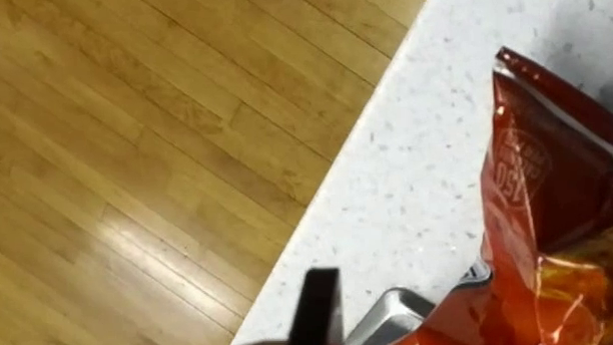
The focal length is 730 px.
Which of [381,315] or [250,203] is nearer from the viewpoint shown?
[381,315]

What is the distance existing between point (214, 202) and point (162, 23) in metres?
0.314

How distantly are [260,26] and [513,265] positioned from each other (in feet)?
3.357

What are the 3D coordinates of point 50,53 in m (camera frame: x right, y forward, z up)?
(-0.439, 1.363, 0.203)

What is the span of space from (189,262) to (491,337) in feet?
4.121

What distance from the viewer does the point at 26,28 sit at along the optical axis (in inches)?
53.62

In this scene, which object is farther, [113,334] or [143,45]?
[113,334]

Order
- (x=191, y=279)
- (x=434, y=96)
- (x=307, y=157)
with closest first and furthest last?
1. (x=434, y=96)
2. (x=307, y=157)
3. (x=191, y=279)

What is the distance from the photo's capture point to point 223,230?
1.353 m

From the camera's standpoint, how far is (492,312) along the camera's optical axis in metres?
0.210

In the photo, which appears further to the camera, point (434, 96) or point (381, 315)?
point (381, 315)

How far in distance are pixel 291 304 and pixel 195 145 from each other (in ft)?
3.411

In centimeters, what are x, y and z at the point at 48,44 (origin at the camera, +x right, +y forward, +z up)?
(-43.9, 135.5, 21.8)

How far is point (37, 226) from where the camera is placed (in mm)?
1561

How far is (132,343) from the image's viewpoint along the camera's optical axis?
1.594 metres

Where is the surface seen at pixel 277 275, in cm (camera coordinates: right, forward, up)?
(-1.1, 28.5, -4.0)

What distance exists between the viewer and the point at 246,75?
1.208 metres

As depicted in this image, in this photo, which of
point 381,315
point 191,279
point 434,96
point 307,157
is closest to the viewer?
point 434,96

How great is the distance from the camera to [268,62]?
3.876ft

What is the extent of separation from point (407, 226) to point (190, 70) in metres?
1.041

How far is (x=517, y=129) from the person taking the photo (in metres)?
0.172

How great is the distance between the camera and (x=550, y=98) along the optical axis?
0.180 metres

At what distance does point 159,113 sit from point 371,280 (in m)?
1.089
